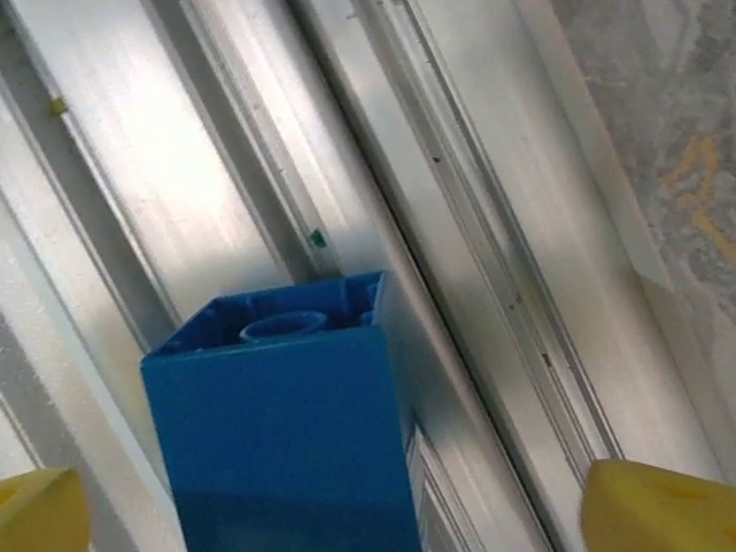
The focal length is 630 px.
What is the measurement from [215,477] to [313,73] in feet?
0.207

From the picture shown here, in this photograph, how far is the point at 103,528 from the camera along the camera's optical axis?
11.8 centimetres

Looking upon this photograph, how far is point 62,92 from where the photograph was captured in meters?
0.102

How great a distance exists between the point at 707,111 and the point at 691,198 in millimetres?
13

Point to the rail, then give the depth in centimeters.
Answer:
(179,110), 10.2 centimeters

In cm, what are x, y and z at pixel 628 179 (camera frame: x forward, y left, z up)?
(10.0, -4.1, 1.5)

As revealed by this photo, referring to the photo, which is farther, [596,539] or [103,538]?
[103,538]

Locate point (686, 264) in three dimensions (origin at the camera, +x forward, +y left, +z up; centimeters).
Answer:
(10.2, -5.0, 0.2)

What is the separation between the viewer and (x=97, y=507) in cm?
11.8

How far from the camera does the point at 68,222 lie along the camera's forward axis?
10.6 centimetres

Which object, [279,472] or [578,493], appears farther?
[578,493]

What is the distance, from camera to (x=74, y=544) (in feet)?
0.295

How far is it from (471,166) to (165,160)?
51mm

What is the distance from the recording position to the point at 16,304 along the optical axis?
0.107 m

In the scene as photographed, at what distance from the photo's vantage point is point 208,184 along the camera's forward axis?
10.4 cm

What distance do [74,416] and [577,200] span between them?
0.095m

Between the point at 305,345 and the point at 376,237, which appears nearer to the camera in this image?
the point at 305,345

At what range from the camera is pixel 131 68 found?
3.97 inches

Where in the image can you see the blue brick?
[284, 467]
